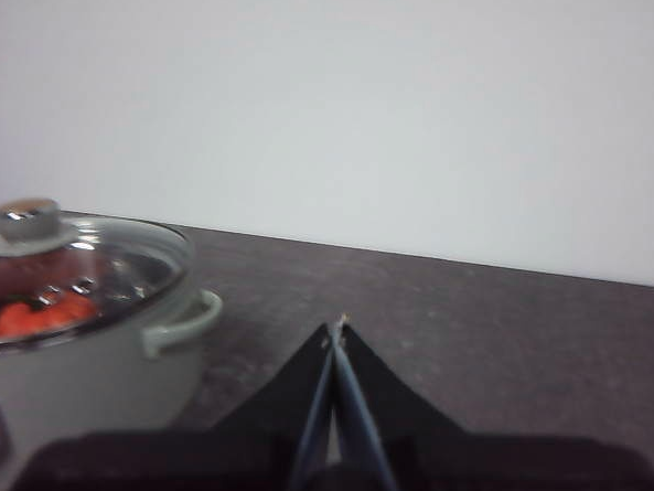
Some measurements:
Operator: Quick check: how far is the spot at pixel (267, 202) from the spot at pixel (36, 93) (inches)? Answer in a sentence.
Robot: As the crow flies, the spot at pixel (267, 202) to the spot at pixel (36, 93) is 19.1 inches.
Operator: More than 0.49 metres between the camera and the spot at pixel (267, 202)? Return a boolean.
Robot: True
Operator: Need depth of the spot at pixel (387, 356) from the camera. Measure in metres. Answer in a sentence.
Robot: The distance from the camera to the spot at pixel (387, 356) is 0.545 metres.
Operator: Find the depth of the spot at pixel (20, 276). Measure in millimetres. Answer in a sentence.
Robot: Looking through the camera, the spot at pixel (20, 276) is about 433 millimetres away.
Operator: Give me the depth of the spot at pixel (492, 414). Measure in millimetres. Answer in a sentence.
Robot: Seen from the camera, the spot at pixel (492, 414) lies at a depth of 459 millimetres.
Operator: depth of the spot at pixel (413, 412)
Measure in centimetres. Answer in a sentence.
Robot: The spot at pixel (413, 412) lies at roughly 8.6 centimetres from the camera.
